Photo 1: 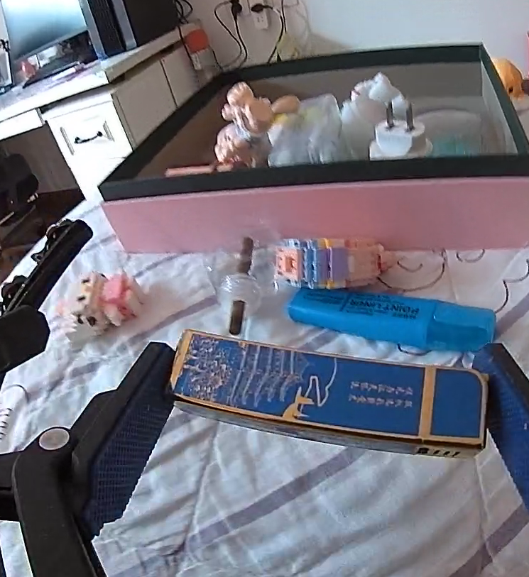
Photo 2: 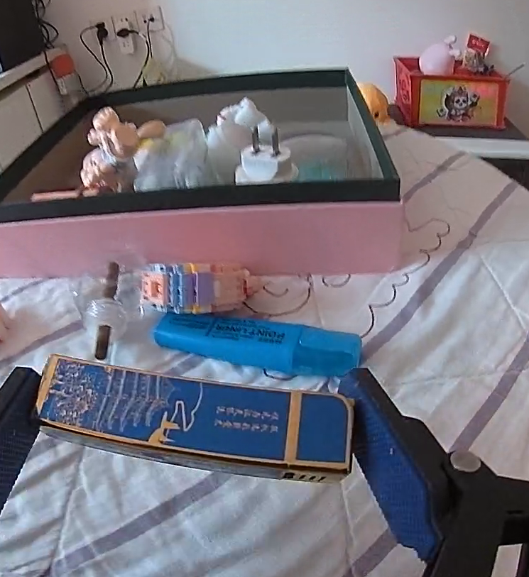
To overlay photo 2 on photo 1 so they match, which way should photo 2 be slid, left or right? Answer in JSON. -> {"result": "right"}
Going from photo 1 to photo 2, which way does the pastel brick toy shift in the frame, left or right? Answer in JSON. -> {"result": "left"}
